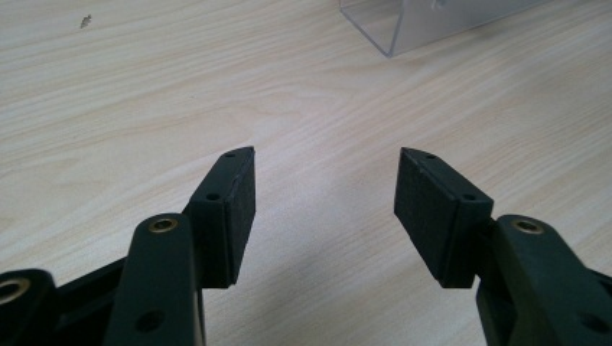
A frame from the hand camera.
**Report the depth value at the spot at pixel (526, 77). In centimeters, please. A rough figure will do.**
20 centimeters

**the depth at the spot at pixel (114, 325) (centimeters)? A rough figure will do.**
5 centimeters

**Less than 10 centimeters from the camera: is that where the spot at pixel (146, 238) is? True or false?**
True

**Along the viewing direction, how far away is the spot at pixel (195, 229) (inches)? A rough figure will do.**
3 inches

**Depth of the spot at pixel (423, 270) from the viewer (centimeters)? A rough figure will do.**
13 centimeters

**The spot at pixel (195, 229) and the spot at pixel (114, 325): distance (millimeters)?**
30 millimeters

